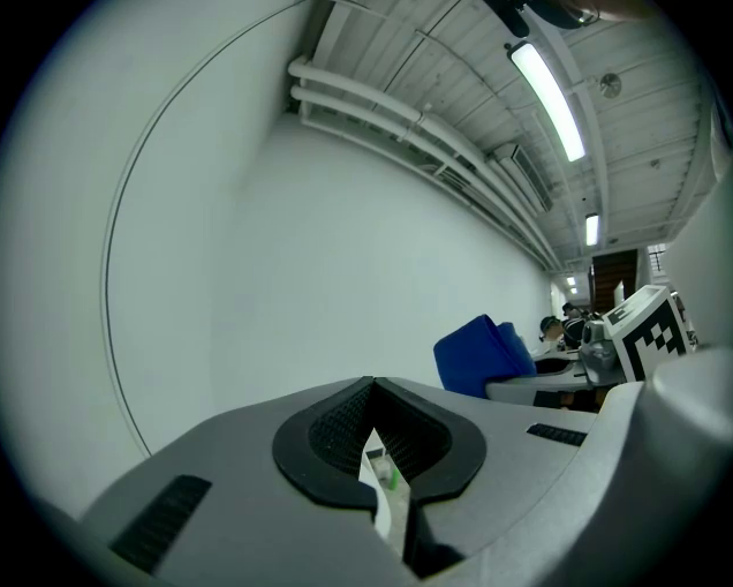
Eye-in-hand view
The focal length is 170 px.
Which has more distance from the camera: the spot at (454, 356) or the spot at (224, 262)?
The spot at (224, 262)
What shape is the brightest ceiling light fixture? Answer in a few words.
A long, narrow strip
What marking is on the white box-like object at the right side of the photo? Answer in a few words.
Black-and-white blocky square pattern
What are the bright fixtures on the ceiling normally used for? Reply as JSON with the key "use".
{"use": "lighting the room"}
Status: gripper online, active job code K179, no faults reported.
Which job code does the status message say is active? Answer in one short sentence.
The active job code is K179.
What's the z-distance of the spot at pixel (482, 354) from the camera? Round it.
15 cm
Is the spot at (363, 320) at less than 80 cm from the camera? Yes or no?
No
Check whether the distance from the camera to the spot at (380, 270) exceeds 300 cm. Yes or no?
No
